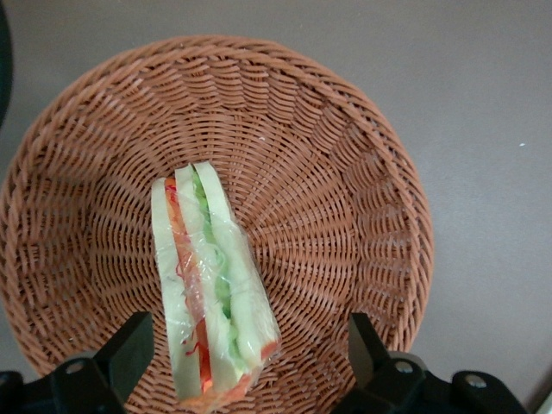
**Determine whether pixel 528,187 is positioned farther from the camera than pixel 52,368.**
yes

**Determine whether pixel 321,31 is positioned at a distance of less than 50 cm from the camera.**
yes

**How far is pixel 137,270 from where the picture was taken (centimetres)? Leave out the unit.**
26.6

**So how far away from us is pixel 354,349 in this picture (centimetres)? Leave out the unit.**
13.5

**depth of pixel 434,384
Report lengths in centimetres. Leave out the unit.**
10.3

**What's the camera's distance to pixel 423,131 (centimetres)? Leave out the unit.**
26.7

